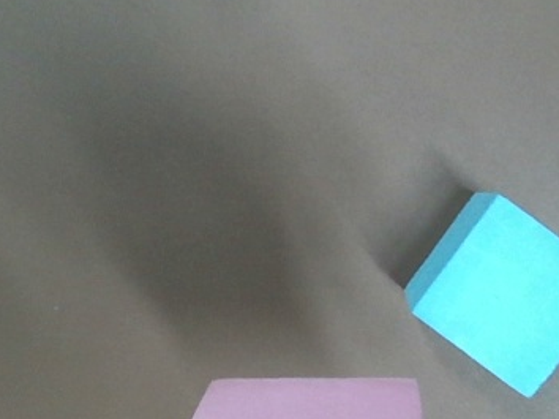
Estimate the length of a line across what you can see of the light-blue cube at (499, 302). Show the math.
True size ~ 5.8 cm
Opposite edges: (464, 350), (552, 232)
Size in the image = sqrt((552 - 464)**2 + (350 - 232)**2) = 147 px
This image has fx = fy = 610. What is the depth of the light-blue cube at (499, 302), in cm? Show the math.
Distance = focal length * true size / size in the image = 610 * 5.8 / 147 = 24.1 cm
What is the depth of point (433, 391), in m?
0.308
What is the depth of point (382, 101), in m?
0.289
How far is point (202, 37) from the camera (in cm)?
28.9
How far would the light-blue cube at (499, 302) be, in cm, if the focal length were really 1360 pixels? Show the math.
Distance = focal length * true size / size in the image = 1360 * 5.8 / 147 = 53.7 cm
